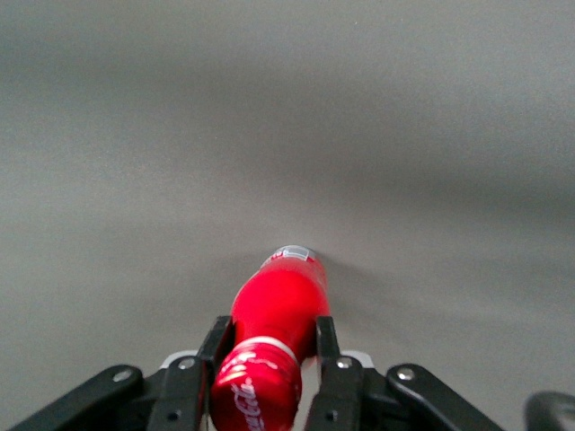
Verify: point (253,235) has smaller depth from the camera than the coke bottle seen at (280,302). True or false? False.
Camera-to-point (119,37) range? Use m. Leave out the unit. 0.274
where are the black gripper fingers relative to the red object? On either side of it
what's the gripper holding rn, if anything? It's holding a red bottle with white script lettering.
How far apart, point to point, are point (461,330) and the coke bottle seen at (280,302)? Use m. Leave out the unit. 0.193
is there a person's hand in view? No, there's no hand in view.
